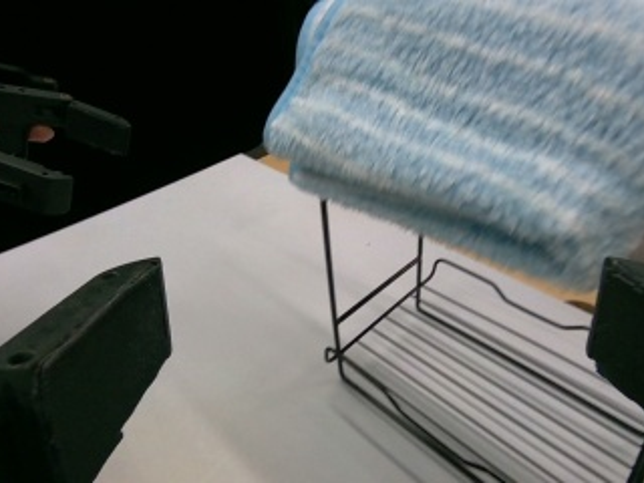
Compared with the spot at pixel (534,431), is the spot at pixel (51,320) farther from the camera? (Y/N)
N
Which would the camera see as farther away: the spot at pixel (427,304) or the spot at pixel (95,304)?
The spot at pixel (427,304)
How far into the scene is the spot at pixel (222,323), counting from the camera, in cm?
About 42.6 cm
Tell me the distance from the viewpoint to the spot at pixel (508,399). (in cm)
About 33.0 cm
